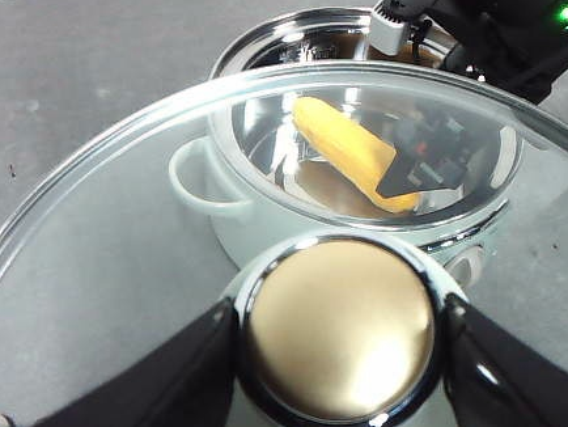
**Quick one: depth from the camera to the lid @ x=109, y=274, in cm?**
49.1

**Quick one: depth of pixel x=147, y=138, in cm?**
20.5

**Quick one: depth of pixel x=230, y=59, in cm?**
46.2

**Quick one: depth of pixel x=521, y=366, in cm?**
9.3

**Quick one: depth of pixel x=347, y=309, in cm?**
11.4

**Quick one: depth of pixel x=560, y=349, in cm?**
46.4

